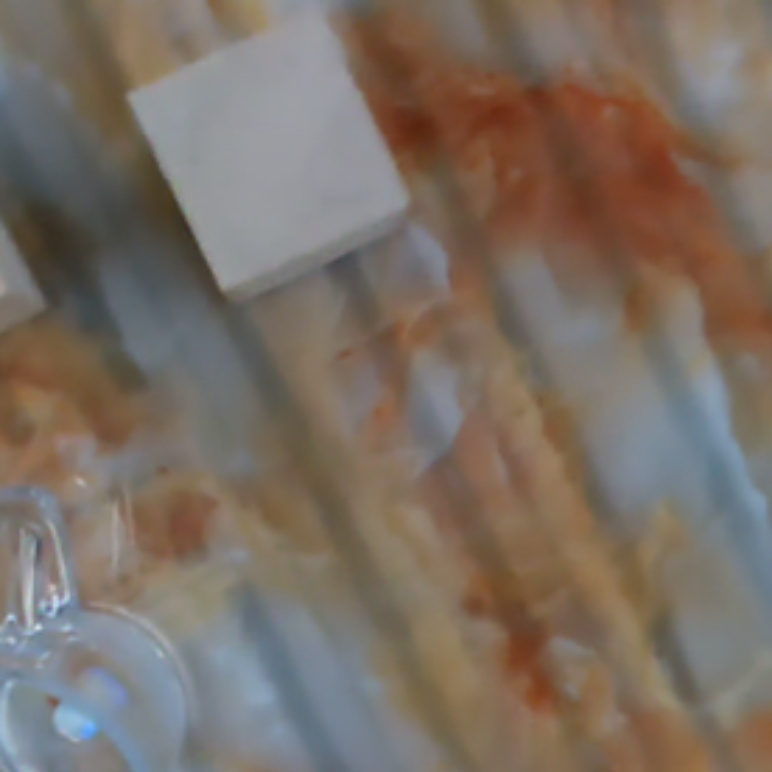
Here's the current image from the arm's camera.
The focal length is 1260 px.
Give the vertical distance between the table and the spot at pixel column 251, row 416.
Its height is 0.0 cm.
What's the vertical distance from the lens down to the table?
The camera is at 42.0 cm.
